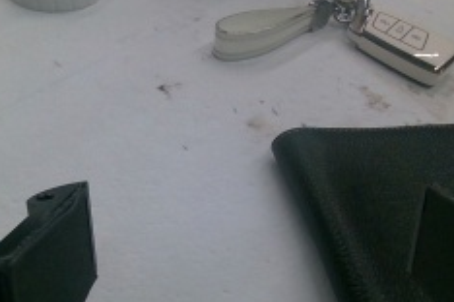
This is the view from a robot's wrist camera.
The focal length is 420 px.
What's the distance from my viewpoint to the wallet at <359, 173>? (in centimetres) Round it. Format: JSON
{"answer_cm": 18}
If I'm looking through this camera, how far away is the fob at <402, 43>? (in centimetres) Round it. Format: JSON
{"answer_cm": 25}
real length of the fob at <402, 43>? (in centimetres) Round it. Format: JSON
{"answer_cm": 6}
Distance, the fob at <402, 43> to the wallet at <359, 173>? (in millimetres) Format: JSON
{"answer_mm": 119}
